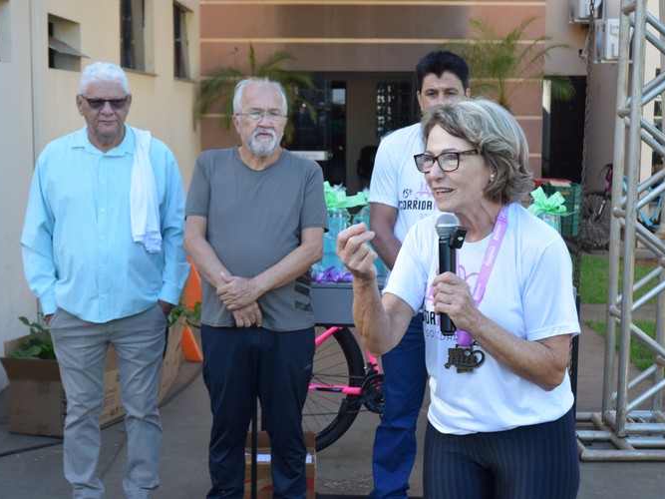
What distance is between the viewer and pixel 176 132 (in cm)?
1168

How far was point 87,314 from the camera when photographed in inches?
151

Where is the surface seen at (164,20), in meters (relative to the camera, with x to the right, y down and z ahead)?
(-1.93, -2.63, 10.86)

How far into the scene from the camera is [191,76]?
42.9ft

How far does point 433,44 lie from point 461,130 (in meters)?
11.5

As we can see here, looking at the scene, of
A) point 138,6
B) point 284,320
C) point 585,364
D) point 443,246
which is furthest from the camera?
point 138,6

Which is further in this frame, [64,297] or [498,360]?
[64,297]

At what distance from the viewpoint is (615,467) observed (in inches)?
198

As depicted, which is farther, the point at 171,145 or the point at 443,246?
the point at 171,145

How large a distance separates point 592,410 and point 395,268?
395 centimetres

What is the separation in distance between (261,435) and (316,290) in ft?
2.50

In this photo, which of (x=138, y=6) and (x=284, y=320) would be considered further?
(x=138, y=6)

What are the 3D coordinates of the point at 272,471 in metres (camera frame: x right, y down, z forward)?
(-0.26, 0.95, 4.05)

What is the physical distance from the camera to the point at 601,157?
55.2ft

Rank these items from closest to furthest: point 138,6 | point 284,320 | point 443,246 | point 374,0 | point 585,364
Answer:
point 443,246
point 284,320
point 585,364
point 138,6
point 374,0

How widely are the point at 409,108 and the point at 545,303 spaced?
1339 centimetres

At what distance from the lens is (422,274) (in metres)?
2.50

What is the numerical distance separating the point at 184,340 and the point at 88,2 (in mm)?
2908

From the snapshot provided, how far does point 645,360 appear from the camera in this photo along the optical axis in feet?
23.9

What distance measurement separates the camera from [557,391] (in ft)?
7.92

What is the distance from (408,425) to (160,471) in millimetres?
1555

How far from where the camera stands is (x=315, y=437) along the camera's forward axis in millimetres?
4793

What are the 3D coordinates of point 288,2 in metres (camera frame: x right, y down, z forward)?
(-0.62, -3.46, 13.28)
